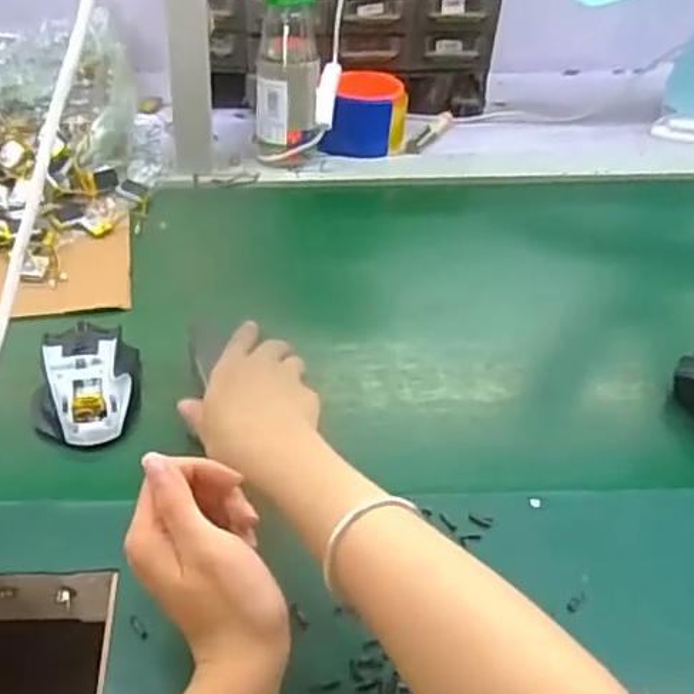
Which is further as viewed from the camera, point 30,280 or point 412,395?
point 30,280

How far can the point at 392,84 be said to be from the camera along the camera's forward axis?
0.86 m

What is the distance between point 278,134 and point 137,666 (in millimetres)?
552

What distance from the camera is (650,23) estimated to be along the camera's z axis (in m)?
1.10

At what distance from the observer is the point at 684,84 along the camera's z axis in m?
0.90

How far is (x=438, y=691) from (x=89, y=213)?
560mm

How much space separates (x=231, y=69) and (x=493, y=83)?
13.25 inches

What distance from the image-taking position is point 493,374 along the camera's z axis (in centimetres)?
62.9

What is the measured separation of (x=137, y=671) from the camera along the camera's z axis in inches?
16.50

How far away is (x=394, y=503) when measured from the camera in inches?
15.74

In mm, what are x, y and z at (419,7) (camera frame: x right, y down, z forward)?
(71, -349, 866)

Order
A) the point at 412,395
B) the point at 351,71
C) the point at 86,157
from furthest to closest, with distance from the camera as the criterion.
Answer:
the point at 351,71
the point at 86,157
the point at 412,395

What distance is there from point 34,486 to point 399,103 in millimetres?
553

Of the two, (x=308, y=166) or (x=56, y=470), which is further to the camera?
(x=308, y=166)

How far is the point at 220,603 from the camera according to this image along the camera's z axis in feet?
1.16

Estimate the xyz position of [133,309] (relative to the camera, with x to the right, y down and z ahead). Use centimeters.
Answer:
(-17.7, -3.0, 66.0)

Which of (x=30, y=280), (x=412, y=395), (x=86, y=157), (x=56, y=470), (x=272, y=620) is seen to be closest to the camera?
(x=272, y=620)

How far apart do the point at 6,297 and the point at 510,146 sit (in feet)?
1.99

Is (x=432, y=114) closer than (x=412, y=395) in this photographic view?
No

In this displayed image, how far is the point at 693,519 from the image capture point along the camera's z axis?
0.53 metres

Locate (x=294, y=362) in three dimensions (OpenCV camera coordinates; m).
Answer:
(-0.036, 0.010, 0.535)

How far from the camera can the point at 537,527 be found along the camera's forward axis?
1.661 ft

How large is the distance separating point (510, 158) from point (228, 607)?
648 millimetres
